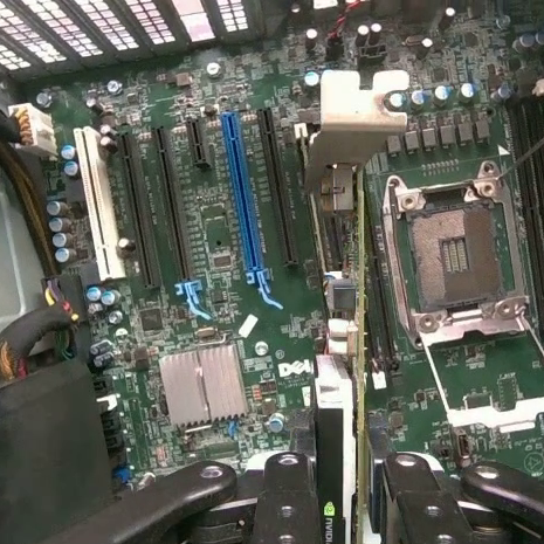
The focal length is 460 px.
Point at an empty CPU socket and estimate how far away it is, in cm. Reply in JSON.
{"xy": [455, 245], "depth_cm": 27.0}
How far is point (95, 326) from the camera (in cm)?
27.3
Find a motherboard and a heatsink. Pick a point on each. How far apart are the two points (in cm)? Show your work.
Motherboard: pixel (208, 233), depth ≈ 27.1 cm
Heatsink: pixel (201, 386), depth ≈ 26.6 cm
Gap in the image plane ≈ 8.9 cm
Depth gap = 27.1 - 26.6 = 0.5 cm
Distance = √(gap in the image plane² + depth gap²) = √(8.9² + 0.5²) = 8.9 cm
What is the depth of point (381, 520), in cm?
11.1
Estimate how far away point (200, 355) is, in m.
0.264
